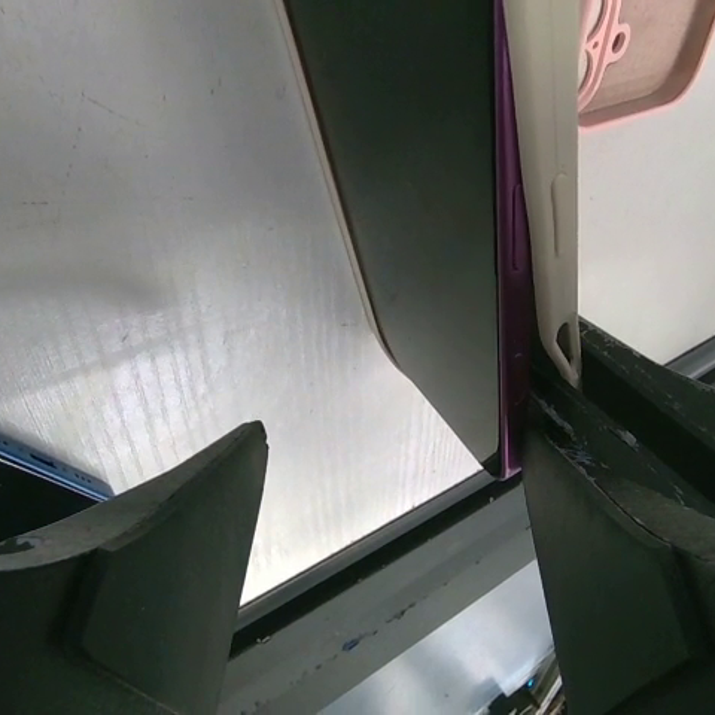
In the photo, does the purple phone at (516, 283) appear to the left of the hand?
No.
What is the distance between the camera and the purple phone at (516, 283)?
10.4 cm.
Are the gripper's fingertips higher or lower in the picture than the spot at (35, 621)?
Higher.
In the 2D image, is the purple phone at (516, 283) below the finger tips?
No.
